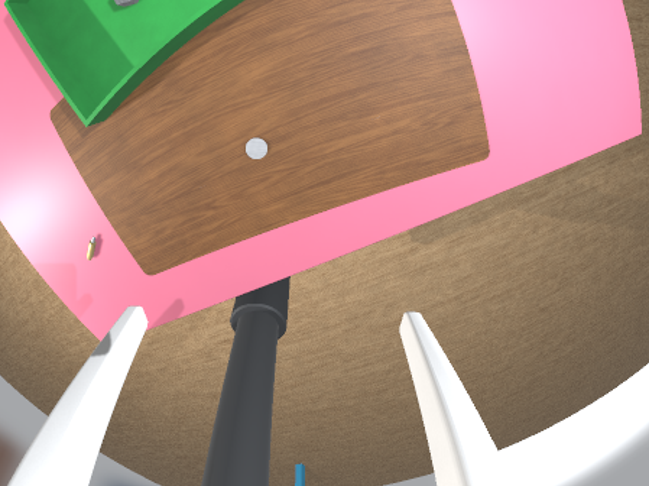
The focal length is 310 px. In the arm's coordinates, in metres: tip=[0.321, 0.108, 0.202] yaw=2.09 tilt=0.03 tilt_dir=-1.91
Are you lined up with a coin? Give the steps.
Coin: pixel (256, 148)
Spot straight below the gripper: (293, 149)
Gap right in the picture ≈ -0.043 m
Gap up in the picture ≈ 0.003 m
Picture right, in the arm's axes = (cos(yaw), sin(yaw)) = (cos(2.09), sin(2.09)) = (-0.496, 0.868)
Picture up, in the arm's axes = (-sin(yaw), cos(yaw)) = (-0.868, -0.496)
Move = gap right * picture right + gap up * picture up = -0.043 * (-0.496, 0.868) + 0.003 * (-0.868, -0.496) = (0.019, -0.039) m
New position = tip + move = (0.321, 0.108) + (0.019, -0.039) = (0.340, 0.069) m
Distance to move = sqrt(0.019^2 + (-0.039)^2) = 0.043 m
Lined up (within 0.02 m)? 0.043 >= 0.02, so no
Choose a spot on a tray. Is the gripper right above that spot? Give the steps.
Tray: pixel (120, 35)
Spot straight below the gripper: (293, 149)
Gap right in the picture ≈ -0.206 m
Gap up in the picture ≈ 0.162 m
Picture right, in the arm's axes = (cos(yaw), sin(yaw)) = (cos(2.09), sin(2.09)) = (-0.496, 0.868)
Picture up, in the arm's axes = (-sin(yaw), cos(yaw)) = (-0.868, -0.496)
Move = gap right * picture right + gap up * picture up = -0.206 * (-0.496, 0.868) + 0.162 * (-0.868, -0.496) = (-0.038, -0.259) m
New position = tip + move = (0.321, 0.108) + (-0.038, -0.259) = (0.283, -0.151) m
Distance to move = sqrt((-0.038)^2 + (-0.259)^2) = 0.262 m
Lined up (within 0.02 m)? 0.262 >= 0.02, so no
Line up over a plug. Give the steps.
Plug: pixel (91, 249)
Spot straight below the gripper: (293, 149)
Gap right in the picture ≈ -0.319 m
Gap up in the picture ≈ -0.135 m
Picture right, in the arm's axes = (cos(yaw), sin(yaw)) = (cos(2.09), sin(2.09)) = (-0.496, 0.868)
Picture up, in the arm's axes = (-sin(yaw), cos(yaw)) = (-0.868, -0.496)
Move = gap right * picture right + gap up * picture up = -0.319 * (-0.496, 0.868) + (-0.135) * (-0.868, -0.496) = (0.275, -0.210) m
New position = tip + move = (0.321, 0.108) + (0.275, -0.210) = (0.596, -0.102) m
Distance to move = sqrt(0.275^2 + (-0.210)^2) = 0.346 m
Lined up before the move (within 0.02 m)? 0.346 >= 0.02, so no
